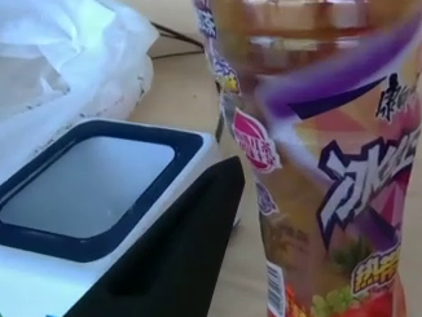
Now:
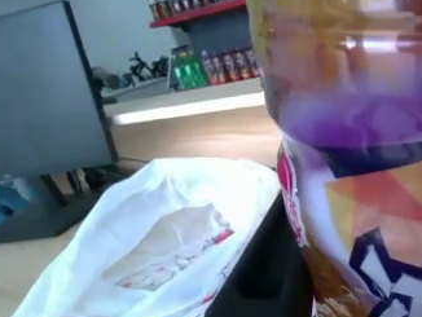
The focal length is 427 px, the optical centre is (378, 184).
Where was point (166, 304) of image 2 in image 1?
out of view
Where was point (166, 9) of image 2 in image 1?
out of view
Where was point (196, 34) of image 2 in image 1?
out of view
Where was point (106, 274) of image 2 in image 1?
out of view
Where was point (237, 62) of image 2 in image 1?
out of view
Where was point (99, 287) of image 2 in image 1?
out of view
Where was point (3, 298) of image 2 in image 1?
out of view
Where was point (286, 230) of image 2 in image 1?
on the gripper
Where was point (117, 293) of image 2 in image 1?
out of view
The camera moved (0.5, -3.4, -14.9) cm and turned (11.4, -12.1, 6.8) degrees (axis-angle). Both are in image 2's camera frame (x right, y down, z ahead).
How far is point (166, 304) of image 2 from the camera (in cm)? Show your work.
In image 1: out of view, so can't triangulate
Depth ≈ 46.2 cm
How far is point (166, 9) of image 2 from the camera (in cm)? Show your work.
In image 1: out of view, so can't triangulate
Depth ≈ 220.4 cm
